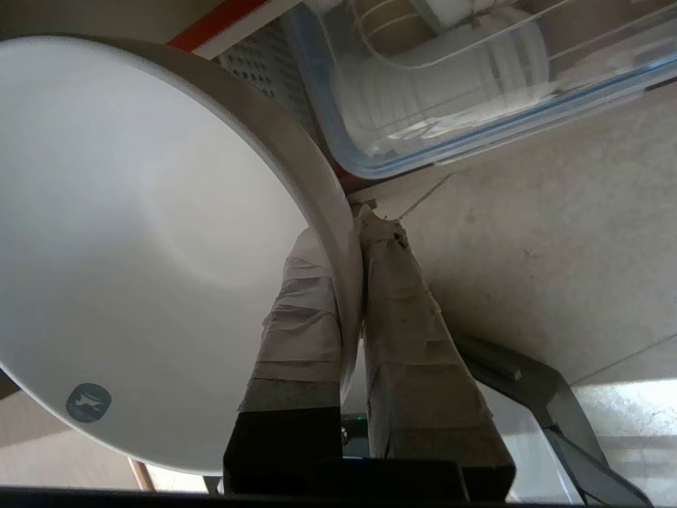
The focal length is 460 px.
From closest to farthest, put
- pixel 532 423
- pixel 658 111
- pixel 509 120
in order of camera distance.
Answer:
pixel 509 120
pixel 532 423
pixel 658 111

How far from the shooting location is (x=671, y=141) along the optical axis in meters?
0.543

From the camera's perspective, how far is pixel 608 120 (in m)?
0.565

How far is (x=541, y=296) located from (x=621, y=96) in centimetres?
38.9

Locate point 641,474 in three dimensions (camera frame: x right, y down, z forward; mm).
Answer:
(420, 306, 649)

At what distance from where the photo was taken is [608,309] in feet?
2.014

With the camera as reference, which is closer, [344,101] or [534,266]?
[344,101]

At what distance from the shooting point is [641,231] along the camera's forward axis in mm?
577

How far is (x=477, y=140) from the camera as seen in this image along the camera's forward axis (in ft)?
1.129

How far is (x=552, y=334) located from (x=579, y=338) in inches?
1.30

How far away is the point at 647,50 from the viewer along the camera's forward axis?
28.6 centimetres

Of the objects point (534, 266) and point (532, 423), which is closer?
point (532, 423)

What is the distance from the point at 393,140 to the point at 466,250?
1.129 ft

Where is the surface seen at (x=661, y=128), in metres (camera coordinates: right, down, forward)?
(0.373, -0.145, 0.543)

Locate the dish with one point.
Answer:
(104, 232)

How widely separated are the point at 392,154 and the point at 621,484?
382mm

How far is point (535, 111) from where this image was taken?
12.66 inches

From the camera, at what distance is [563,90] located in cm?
31.0
